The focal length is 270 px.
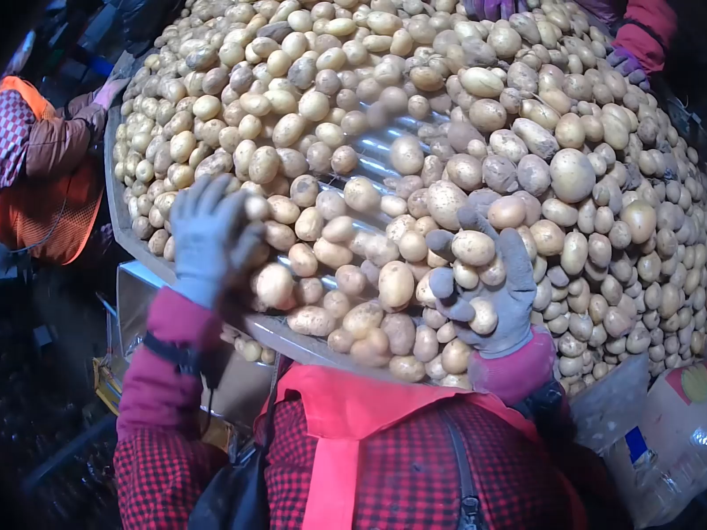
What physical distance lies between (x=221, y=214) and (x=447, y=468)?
0.328 metres

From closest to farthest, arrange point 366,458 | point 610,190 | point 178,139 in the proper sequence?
point 366,458, point 610,190, point 178,139

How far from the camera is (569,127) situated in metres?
0.190

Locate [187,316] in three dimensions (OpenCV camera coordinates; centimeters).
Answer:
(-18.9, 5.6, 26.4)

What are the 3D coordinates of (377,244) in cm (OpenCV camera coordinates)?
(2.9, -2.6, 33.2)

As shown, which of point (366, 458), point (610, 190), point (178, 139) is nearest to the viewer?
point (366, 458)

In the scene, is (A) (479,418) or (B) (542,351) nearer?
(A) (479,418)

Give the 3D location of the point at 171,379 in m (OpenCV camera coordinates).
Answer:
(-0.199, 0.121, 0.225)

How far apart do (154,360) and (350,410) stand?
0.215 m

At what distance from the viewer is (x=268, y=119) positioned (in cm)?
33.6

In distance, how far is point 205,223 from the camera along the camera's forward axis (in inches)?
11.07

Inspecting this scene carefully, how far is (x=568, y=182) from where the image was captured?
0.198 metres

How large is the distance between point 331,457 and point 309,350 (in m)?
0.223

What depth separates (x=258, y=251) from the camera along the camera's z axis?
1.150 ft

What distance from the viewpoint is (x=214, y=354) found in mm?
298

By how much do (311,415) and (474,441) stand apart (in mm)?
123

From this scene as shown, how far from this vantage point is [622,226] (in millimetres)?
183

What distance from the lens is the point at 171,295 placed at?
259mm

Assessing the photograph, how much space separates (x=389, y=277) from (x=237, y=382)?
512 mm

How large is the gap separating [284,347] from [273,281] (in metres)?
0.096

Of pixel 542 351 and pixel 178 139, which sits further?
pixel 178 139

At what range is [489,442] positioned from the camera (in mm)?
153

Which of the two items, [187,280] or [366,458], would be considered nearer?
[366,458]
